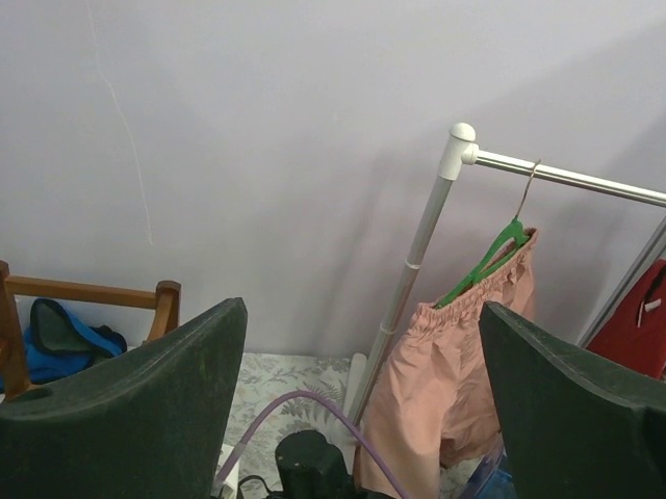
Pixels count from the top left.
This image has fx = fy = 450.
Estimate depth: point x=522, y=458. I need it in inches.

Approximately 4.1 inches

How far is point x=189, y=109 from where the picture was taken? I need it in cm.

Approximately 62.8 centimetres

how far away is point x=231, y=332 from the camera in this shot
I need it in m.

Approximately 0.137 metres

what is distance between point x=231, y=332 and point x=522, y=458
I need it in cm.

Approximately 8.7 centimetres

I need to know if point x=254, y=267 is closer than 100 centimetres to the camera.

Yes

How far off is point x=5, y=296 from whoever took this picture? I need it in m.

Approximately 0.594 metres

